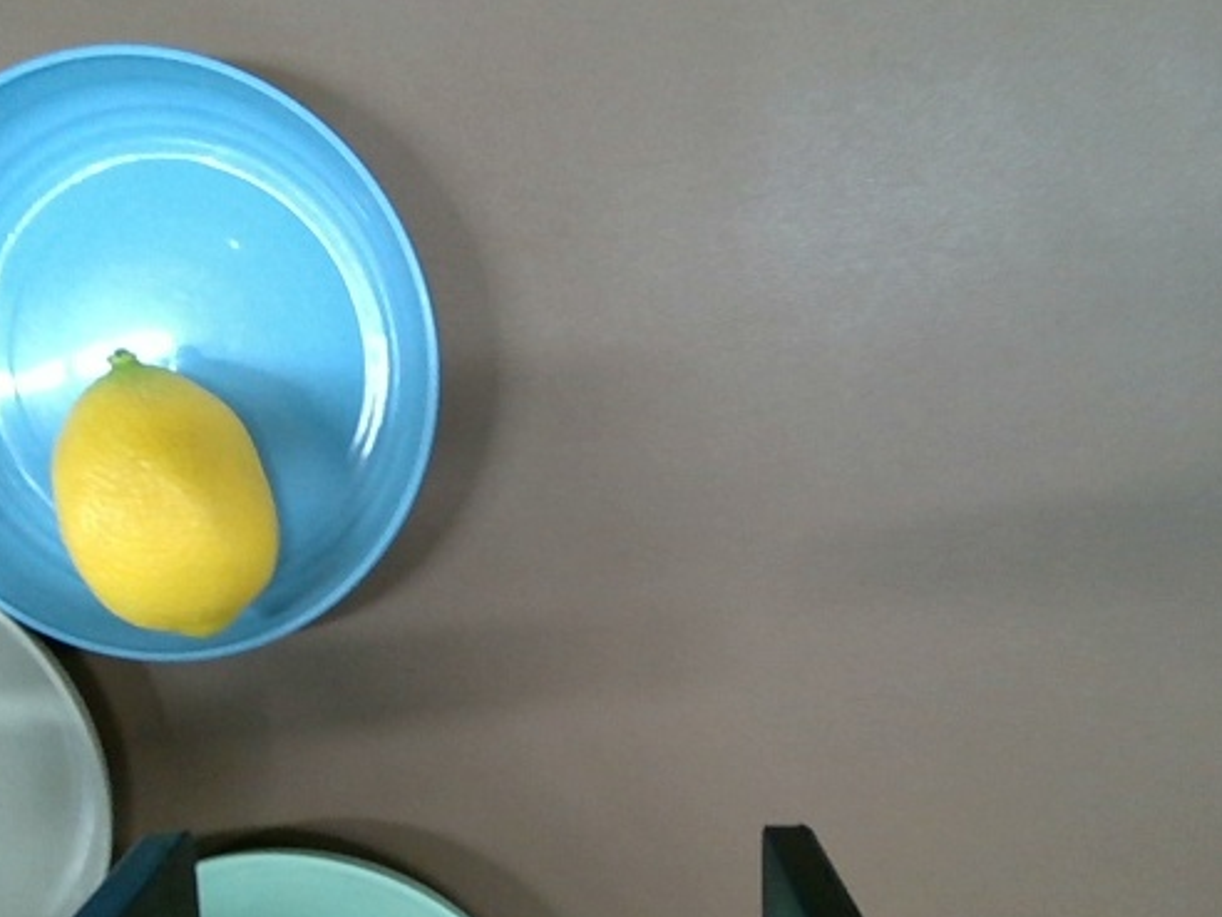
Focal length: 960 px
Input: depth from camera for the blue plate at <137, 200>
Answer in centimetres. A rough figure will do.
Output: About 32 cm
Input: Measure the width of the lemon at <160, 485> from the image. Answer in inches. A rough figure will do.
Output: About 3 in
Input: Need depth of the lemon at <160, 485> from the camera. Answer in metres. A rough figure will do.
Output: About 0.28 m
